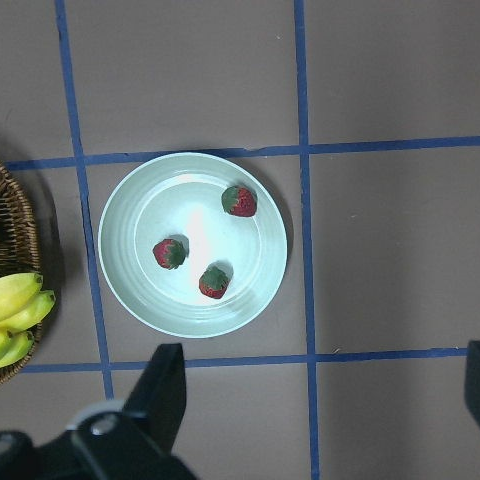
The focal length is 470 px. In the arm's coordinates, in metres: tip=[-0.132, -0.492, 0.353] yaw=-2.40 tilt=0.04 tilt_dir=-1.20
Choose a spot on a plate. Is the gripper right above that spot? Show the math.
Plate: pixel (168, 199)
Where the gripper would land: (304, 219)
Error right in the picture: about -0.143 m
Error up in the picture: about 0.026 m
Picture right, in the arm's axes = (cos(yaw), sin(yaw)) = (cos(-2.40), sin(-2.40)) = (-0.737, -0.675)
Picture up, in the arm's axes = (-sin(yaw), cos(yaw)) = (0.675, -0.737)
Move = error right * picture right + error up * picture up = -0.143 * (-0.737, -0.675) + 0.026 * (0.675, -0.737) = (0.123, 0.077) m
Target = tip + move = (-0.132, -0.492) + (0.123, 0.077) = (-0.009, -0.415) m
Length of the move = sqrt(0.123^2 + 0.077^2) = 0.145 m
Lined up (within 0.02 m)? 0.145 >= 0.02, so no
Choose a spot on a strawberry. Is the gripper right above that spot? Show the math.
Strawberry: pixel (237, 199)
Where the gripper would land: (304, 219)
Error right in the picture: about -0.067 m
Error up in the picture: about 0.026 m
Picture right, in the arm's axes = (cos(yaw), sin(yaw)) = (cos(-2.40), sin(-2.40)) = (-0.737, -0.675)
Picture up, in the arm's axes = (-sin(yaw), cos(yaw)) = (0.675, -0.737)
Move = error right * picture right + error up * picture up = -0.067 * (-0.737, -0.675) + 0.026 * (0.675, -0.737) = (0.067, 0.026) m
Target = tip + move = (-0.132, -0.492) + (0.067, 0.026) = (-0.065, -0.466) m
Length of the move = sqrt(0.067^2 + 0.026^2) = 0.072 m
Lined up (within 0.02 m)? 0.072 >= 0.02, so no
